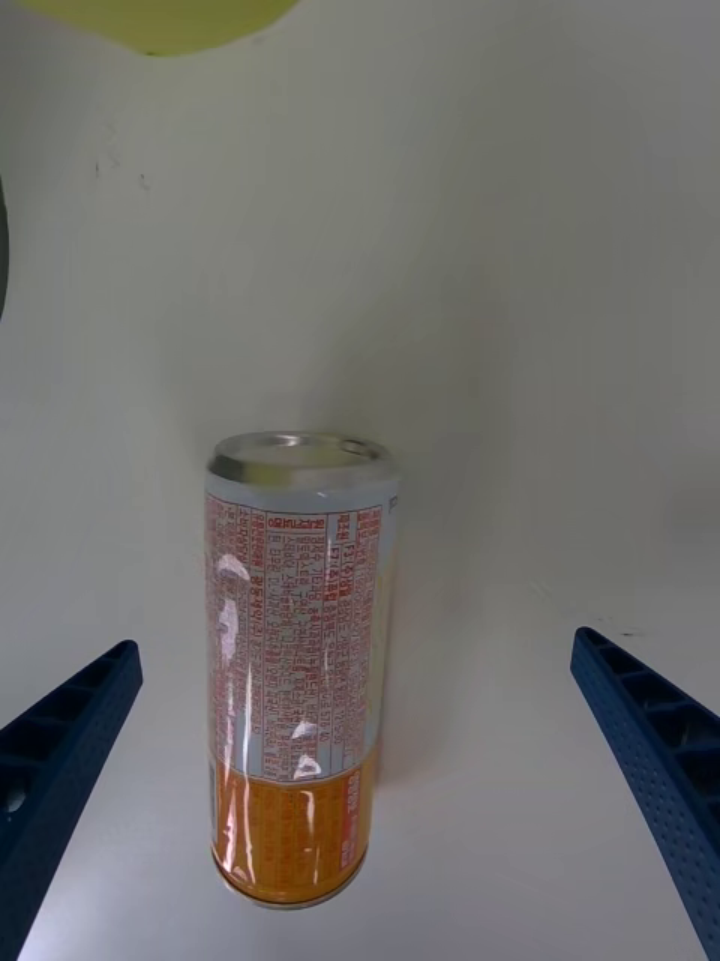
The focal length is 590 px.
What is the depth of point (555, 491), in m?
0.16
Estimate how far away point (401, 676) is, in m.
0.19
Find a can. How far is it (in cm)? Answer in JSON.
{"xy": [302, 676], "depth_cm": 15.0}
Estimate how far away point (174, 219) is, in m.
0.19
